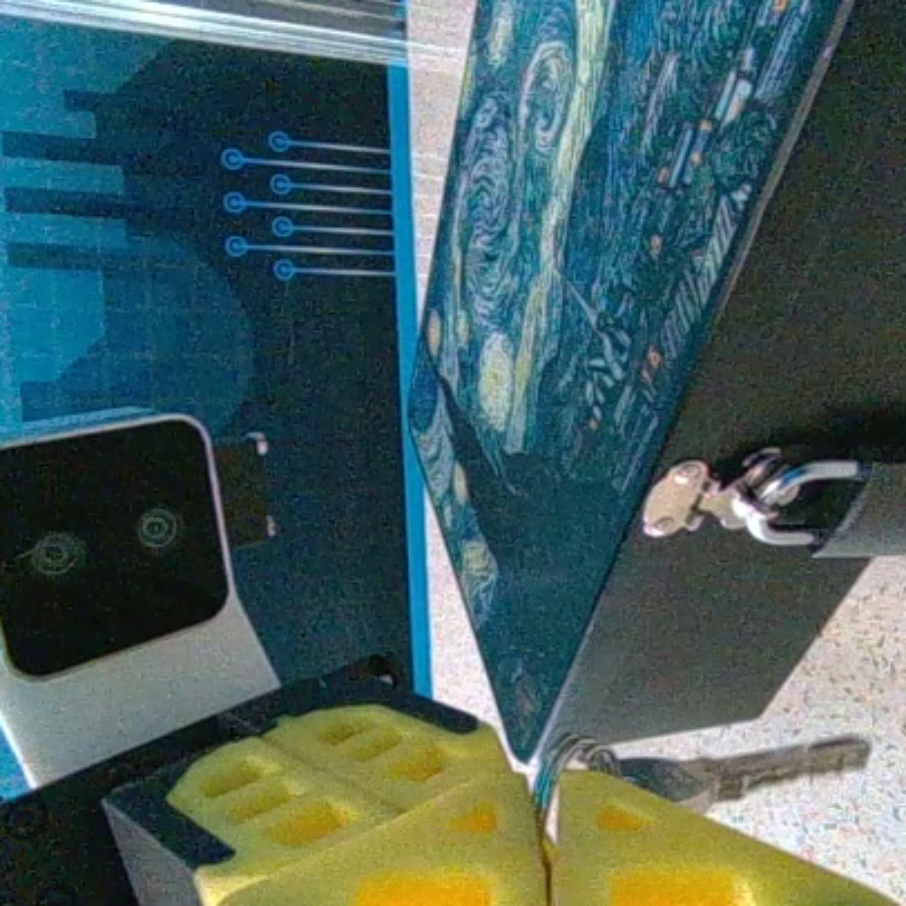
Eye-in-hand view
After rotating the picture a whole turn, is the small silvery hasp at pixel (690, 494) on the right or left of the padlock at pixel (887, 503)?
Left.
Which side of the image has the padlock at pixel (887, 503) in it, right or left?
Right.
